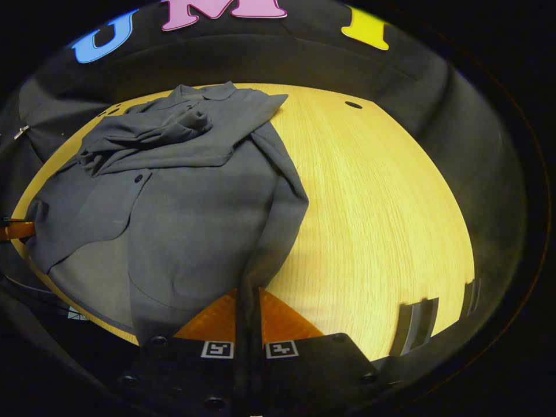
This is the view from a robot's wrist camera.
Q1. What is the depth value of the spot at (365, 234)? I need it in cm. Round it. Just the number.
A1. 17

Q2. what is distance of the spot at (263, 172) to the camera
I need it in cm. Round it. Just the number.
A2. 21

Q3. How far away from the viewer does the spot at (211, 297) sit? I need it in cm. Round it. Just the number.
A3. 12

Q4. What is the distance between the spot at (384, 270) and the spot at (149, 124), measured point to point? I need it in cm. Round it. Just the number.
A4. 35

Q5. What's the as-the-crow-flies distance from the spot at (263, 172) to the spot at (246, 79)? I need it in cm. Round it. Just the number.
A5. 53

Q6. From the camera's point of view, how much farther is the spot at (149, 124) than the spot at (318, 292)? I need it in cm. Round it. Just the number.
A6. 6

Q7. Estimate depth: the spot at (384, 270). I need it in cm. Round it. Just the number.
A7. 15

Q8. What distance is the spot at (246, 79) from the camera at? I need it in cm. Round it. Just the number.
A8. 49

